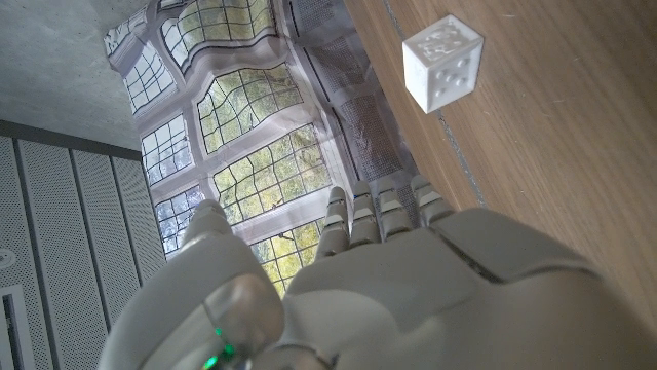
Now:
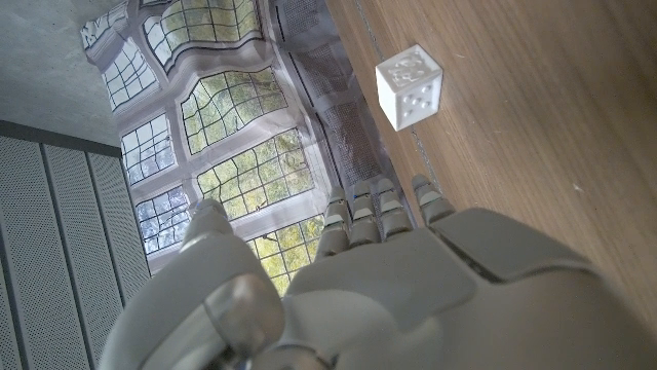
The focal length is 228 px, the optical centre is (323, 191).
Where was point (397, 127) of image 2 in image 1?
[428, 109]
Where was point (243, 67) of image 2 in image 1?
[258, 64]
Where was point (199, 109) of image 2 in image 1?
[215, 108]
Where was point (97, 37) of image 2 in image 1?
[118, 43]
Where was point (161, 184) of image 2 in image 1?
[179, 184]
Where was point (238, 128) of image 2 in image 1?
[253, 126]
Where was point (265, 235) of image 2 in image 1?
[281, 234]
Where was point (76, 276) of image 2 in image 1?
[101, 276]
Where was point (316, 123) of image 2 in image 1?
[332, 118]
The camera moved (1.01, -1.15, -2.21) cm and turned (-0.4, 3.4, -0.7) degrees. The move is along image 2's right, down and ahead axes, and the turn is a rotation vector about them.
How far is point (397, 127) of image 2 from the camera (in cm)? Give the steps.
Same point in image 1: (428, 109)
Lens distortion: small, but non-square pixels can throw off triangulation
Depth by eye: about 27.6 cm
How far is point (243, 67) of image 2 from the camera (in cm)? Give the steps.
Same point in image 1: (258, 64)
Lens distortion: small, but non-square pixels can throw off triangulation
Depth by eye: about 68.8 cm
